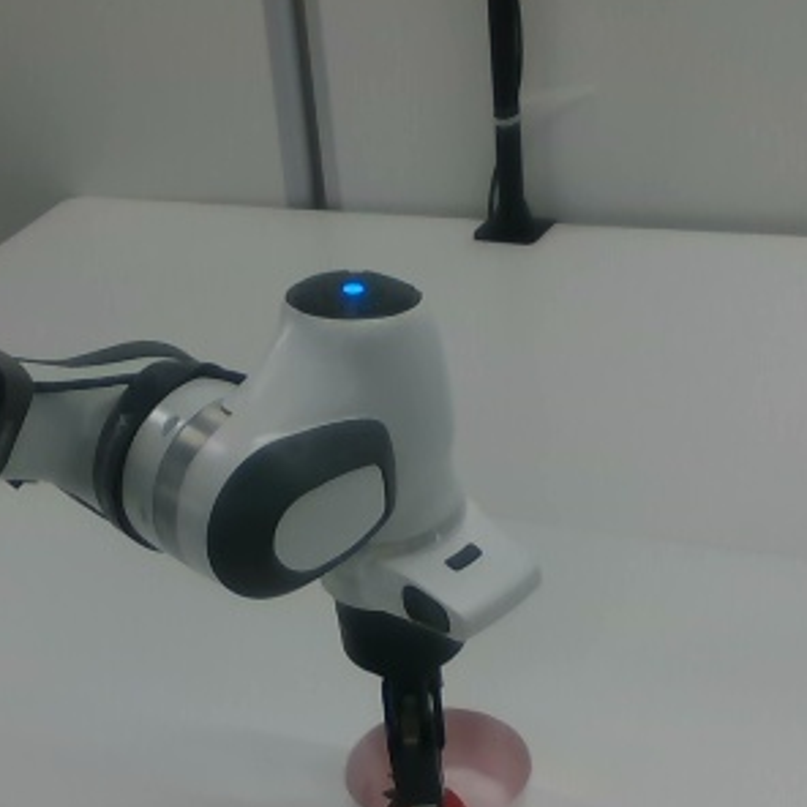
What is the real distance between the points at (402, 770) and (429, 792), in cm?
2.9
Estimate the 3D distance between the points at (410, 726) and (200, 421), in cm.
23.5
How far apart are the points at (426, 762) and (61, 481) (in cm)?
26.2
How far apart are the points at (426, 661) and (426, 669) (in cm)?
0.6
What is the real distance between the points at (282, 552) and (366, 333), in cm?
11.4
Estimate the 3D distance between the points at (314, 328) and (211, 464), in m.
0.086
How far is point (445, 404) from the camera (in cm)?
85.6
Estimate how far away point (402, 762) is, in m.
0.940
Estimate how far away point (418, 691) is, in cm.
94.7
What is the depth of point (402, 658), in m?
0.932
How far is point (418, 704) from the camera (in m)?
0.949
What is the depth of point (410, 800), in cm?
96.5
